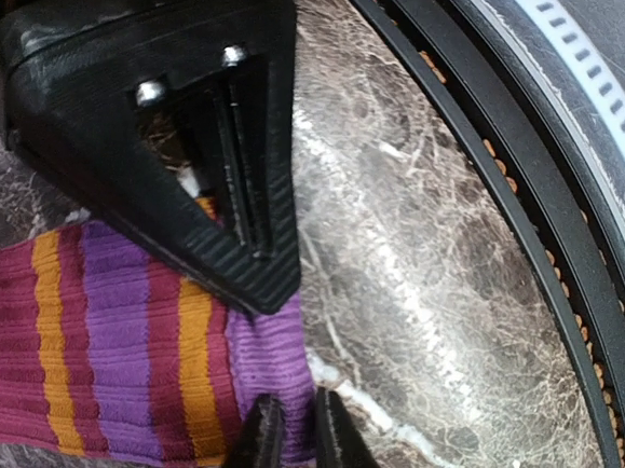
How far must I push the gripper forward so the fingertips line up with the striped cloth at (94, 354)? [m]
0.009 m.

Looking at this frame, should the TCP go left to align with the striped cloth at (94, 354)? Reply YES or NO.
YES.

